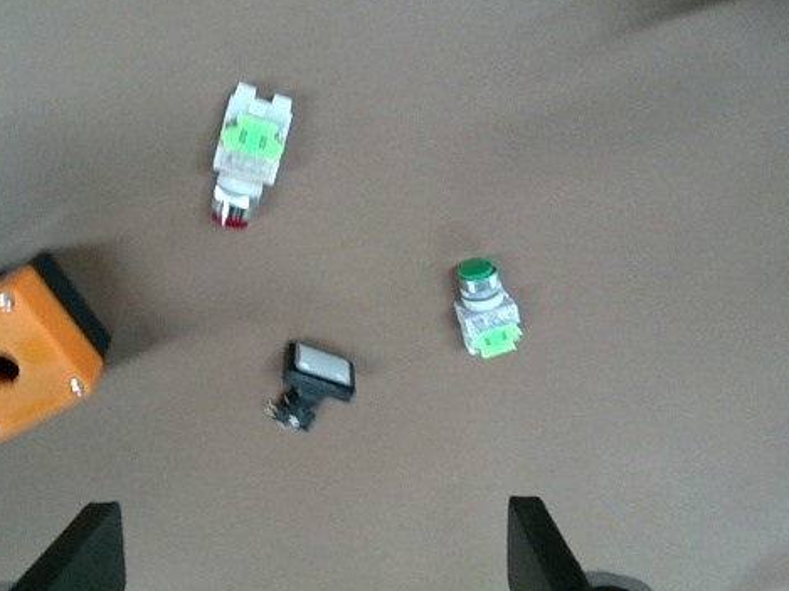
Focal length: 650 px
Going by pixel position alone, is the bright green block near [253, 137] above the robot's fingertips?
yes
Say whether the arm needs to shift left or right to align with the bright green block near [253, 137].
left
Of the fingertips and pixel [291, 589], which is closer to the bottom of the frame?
pixel [291, 589]
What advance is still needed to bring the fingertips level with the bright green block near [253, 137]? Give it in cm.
22.2 cm
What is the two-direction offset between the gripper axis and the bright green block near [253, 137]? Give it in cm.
left by 5.3 cm, up by 11.8 cm
